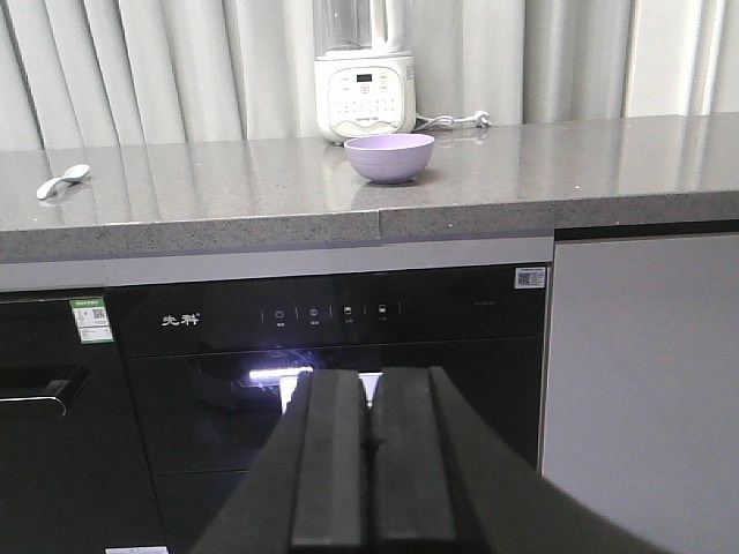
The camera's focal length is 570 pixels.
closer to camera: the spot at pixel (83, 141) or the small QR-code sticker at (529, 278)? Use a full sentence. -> The spot at pixel (83, 141) and the small QR-code sticker at (529, 278) differ in depth, and the closer of them is the small QR-code sticker at (529, 278).
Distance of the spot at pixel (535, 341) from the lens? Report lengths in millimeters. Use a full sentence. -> The distance from the camera to the spot at pixel (535, 341) is 800 mm.
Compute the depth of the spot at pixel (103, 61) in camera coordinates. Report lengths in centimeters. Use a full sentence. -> Seen from the camera, the spot at pixel (103, 61) lies at a depth of 127 cm.
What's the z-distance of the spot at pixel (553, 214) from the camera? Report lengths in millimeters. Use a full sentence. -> In this image, the depth of the spot at pixel (553, 214) is roughly 720 mm.
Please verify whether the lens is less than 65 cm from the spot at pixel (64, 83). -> no
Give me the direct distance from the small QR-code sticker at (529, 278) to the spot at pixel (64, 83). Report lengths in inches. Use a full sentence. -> The 3D distance between the small QR-code sticker at (529, 278) and the spot at pixel (64, 83) comes to 44 in.
